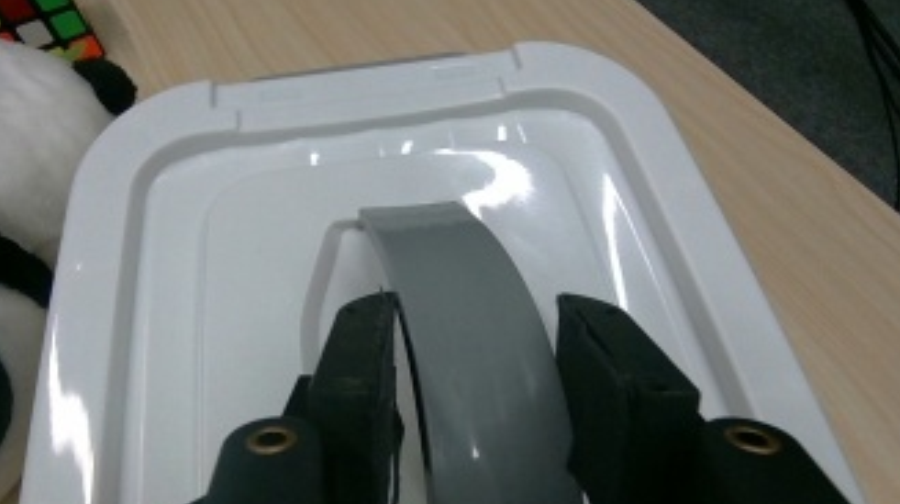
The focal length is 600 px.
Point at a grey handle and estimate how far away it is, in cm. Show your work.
Location: (483, 386)
Edges: (427, 430), (562, 405)
Span in the image = sqrt((562 - 427)^2 + (430 - 405)^2) = 137 px
Real span ≈ 2.1 cm
Depth = focal length * real span / span in the image = 600 * 2.1 / 137 = 9.2 cm
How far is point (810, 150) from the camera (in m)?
0.340
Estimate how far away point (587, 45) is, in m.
0.379
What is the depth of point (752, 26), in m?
1.323
